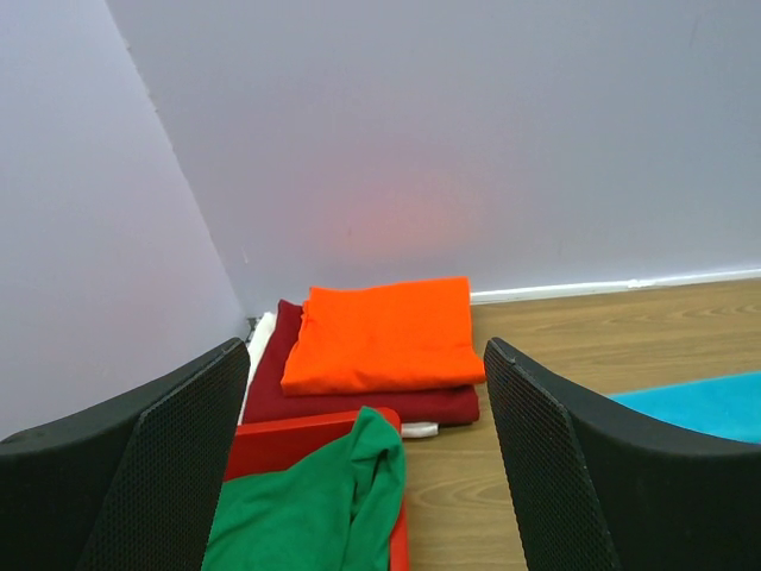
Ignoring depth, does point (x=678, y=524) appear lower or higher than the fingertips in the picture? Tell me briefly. Point (x=678, y=524) is lower in the picture.
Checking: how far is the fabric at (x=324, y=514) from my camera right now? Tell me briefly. Somewhere near 42.3 centimetres.
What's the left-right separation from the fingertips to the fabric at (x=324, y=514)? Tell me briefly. Should be 4.8 centimetres left.
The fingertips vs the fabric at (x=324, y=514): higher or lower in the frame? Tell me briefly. In the frame, the fingertips appear higher than the fabric at (x=324, y=514).
